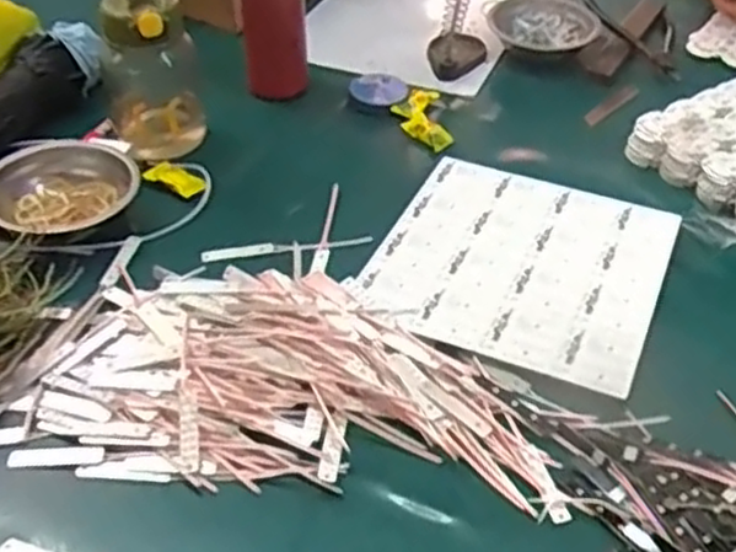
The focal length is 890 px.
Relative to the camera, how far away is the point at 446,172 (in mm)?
829

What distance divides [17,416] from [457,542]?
0.309 metres

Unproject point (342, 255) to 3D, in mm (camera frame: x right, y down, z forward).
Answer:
(-21, -19, 759)

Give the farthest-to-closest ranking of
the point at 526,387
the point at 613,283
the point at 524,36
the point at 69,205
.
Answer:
the point at 524,36 → the point at 69,205 → the point at 613,283 → the point at 526,387

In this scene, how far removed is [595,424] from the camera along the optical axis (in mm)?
606

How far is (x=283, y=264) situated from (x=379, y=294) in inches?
3.65

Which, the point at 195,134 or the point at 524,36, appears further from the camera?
the point at 524,36

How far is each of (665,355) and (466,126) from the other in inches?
14.28

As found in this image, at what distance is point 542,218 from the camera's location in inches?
30.02

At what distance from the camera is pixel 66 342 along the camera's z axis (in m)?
0.670

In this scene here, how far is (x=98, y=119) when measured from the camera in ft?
2.959

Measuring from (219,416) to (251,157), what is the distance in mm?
318

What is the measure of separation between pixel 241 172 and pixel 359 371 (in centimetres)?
28.4

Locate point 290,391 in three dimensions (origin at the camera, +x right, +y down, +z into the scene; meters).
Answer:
(-0.053, 0.079, 0.631)

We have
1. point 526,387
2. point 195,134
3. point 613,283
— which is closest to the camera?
point 526,387

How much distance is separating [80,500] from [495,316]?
316 millimetres

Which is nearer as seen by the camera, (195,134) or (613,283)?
(613,283)

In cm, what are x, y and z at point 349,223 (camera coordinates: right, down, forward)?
(-1.6, -4.7, 78.0)

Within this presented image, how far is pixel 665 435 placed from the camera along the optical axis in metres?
0.597

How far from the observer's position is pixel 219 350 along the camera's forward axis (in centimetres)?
64.9

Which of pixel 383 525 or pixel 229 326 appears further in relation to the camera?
pixel 229 326

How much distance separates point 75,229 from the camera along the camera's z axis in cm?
75.6

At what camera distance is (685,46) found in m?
0.996
